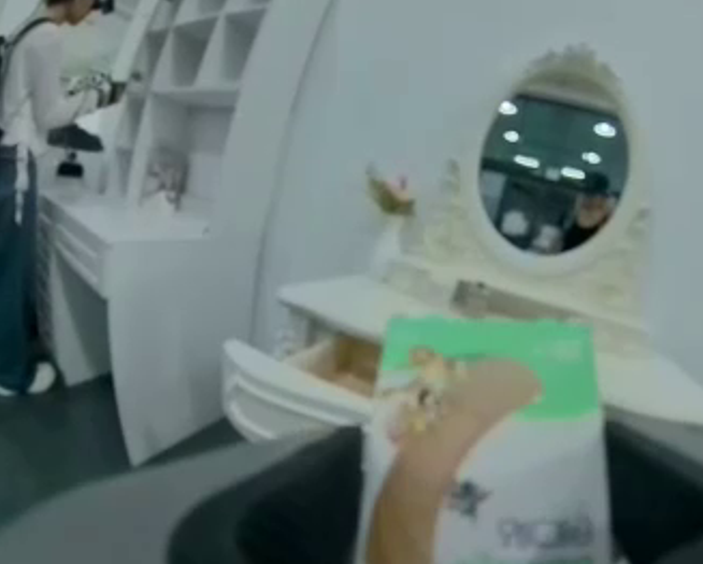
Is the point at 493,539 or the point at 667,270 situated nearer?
the point at 493,539

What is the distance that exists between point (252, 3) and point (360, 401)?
53.87 inches

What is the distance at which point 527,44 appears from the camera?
752mm

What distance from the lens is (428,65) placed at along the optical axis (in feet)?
3.046

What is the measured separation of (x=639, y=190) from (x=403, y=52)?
893 mm

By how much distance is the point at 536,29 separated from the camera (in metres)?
0.731

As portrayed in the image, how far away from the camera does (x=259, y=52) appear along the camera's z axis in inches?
39.64

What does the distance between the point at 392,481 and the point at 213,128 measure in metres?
1.745

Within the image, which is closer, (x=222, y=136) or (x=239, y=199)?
(x=239, y=199)

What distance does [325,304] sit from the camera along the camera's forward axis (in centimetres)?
71.1

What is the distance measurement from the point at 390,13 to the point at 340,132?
0.477 metres

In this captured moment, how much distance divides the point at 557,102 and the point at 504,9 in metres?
0.391

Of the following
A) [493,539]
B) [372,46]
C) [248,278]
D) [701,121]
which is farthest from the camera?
[248,278]

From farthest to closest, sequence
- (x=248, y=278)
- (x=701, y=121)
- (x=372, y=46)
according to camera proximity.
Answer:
1. (x=248, y=278)
2. (x=372, y=46)
3. (x=701, y=121)

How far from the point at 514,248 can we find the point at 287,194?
2.827 ft

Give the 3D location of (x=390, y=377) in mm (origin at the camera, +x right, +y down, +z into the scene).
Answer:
(10, 28, 95)

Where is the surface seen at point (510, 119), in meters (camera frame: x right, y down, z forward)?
(0.435, -0.487, 0.805)

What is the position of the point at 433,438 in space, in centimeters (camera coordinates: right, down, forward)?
(1.9, 4.2, 8.1)

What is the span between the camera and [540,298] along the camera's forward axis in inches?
27.80

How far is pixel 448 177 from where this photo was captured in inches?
35.28

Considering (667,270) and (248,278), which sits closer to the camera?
(667,270)

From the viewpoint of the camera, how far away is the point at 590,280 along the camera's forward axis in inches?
28.16

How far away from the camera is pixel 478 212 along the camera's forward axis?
86.2 centimetres
